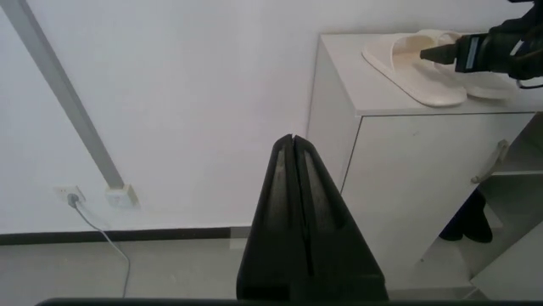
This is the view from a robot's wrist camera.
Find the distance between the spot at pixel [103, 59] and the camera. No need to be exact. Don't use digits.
five hundred one millimetres
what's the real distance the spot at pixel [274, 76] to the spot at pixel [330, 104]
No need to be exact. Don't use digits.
one hundred sixty-five millimetres
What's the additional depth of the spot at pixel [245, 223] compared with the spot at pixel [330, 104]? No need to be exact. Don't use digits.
four hundred fifty-three millimetres
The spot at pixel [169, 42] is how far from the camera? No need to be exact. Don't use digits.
four hundred eighty-six millimetres
